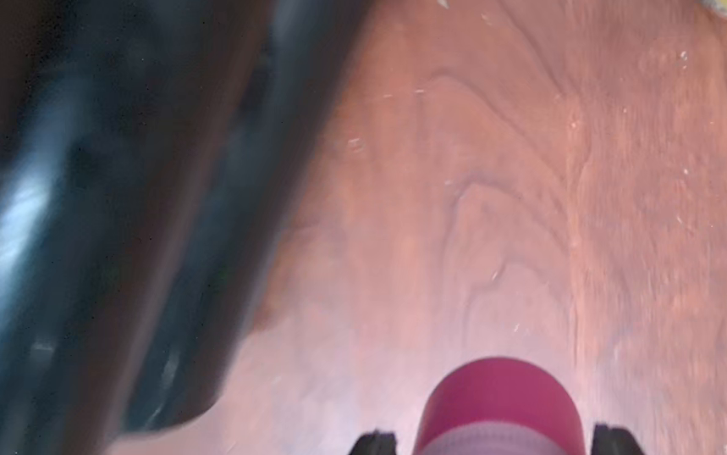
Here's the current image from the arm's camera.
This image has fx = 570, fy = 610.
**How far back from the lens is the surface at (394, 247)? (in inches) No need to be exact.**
9 in

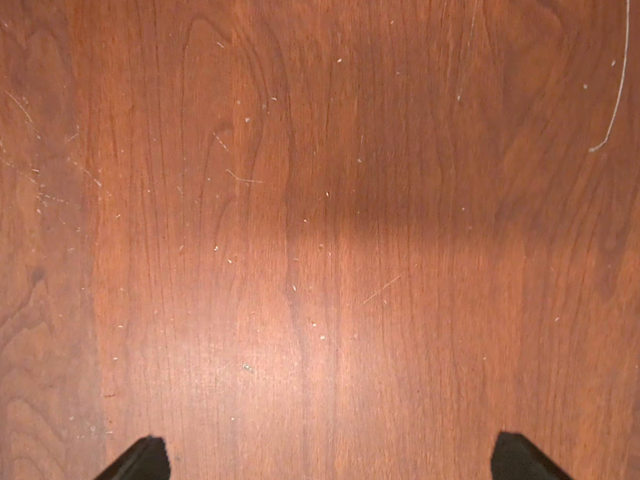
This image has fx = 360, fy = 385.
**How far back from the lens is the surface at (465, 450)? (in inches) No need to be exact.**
8 in

